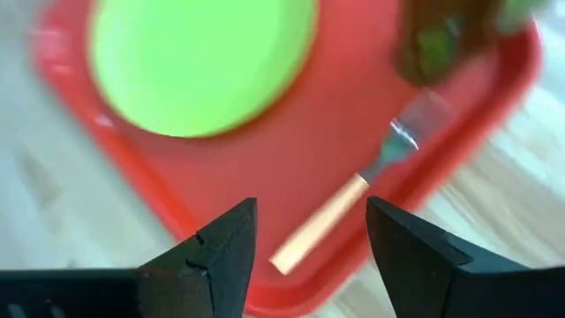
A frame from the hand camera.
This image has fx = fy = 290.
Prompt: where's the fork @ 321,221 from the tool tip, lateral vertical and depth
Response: right: 1.9cm, then down: 8.7cm, then forward: 12.7cm

